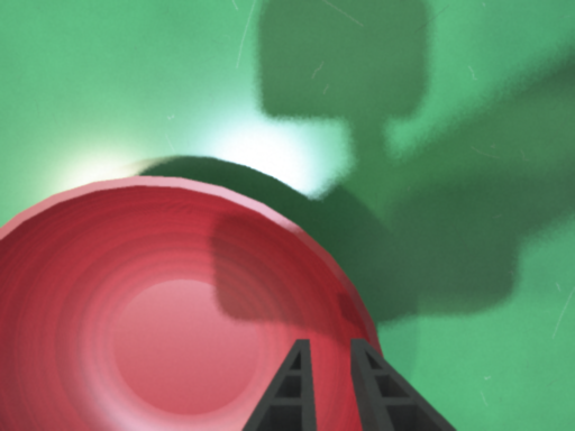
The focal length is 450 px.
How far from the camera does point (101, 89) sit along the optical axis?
7.29 inches

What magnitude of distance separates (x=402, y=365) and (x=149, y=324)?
0.12 metres

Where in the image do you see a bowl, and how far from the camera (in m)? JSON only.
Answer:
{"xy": [166, 310], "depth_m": 0.198}

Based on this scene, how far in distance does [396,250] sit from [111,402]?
0.14 meters

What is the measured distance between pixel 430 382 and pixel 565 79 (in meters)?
0.14

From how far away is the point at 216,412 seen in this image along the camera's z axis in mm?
206

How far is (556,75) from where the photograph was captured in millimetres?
183

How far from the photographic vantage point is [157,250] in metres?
0.19

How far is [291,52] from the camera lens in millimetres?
182

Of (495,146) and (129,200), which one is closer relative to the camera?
(129,200)

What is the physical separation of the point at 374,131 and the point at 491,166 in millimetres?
51

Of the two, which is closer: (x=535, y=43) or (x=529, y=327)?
(x=535, y=43)

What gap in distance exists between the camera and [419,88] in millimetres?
184

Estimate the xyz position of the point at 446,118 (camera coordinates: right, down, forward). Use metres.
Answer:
(0.065, -0.040, 0.186)

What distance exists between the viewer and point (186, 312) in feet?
0.65

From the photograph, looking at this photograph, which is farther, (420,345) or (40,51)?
(420,345)

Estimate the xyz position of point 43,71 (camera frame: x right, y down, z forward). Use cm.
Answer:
(-9.9, -5.9, 18.4)

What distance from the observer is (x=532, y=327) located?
202 millimetres
